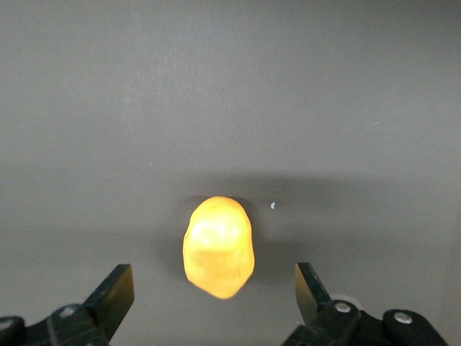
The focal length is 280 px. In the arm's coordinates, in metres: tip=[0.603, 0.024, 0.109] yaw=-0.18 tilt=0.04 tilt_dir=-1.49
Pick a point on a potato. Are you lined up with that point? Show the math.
Potato: pixel (218, 245)
Spot straight below the gripper: (219, 241)
Offset right in the image ≈ 0.000 m
Offset up in the image ≈ -0.003 m
Image right, in the arm's axes = (cos(yaw), sin(yaw)) = (cos(-0.18), sin(-0.18)) = (0.984, -0.179)
Image up, in the arm's axes = (-sin(yaw), cos(yaw)) = (0.179, 0.984)
Move = offset right × image right + offset up × image up = 0.000 × (0.984, -0.179) + (-0.003) × (0.179, 0.984) = (-0.001, -0.003) m
Target = tip + move = (0.603, 0.024) + (-0.001, -0.003) = (0.602, 0.021) m
Distance to move = √((-0.001)² + (-0.003)²) = 0.003 m
Lined up (within 0.02 m)? 0.003 < 0.02, so yes
